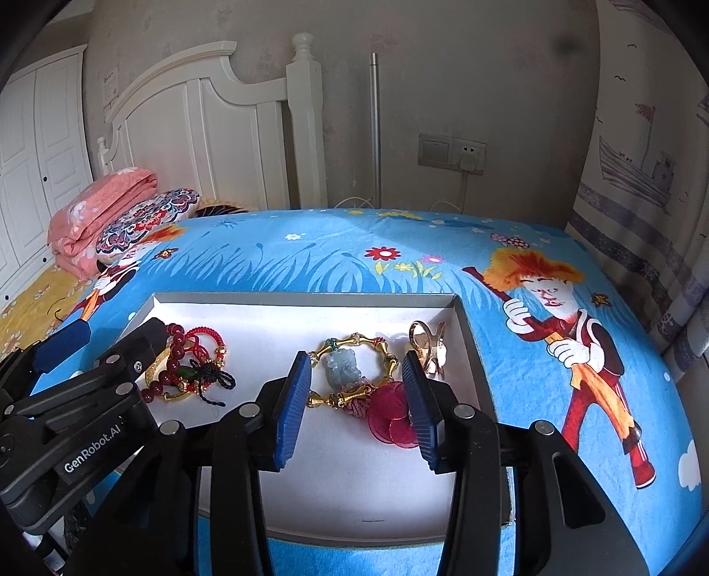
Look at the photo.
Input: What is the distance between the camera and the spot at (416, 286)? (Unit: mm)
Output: Roughly 275 millimeters from the viewpoint.
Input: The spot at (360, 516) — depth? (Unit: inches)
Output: Approximately 4.5 inches.
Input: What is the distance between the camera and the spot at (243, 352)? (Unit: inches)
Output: Around 8.0 inches.
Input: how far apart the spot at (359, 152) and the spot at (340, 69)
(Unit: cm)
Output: I'd say 25.8 centimeters.
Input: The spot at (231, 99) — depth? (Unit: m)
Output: The depth is 0.636 meters.
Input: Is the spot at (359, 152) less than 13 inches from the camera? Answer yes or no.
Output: No.
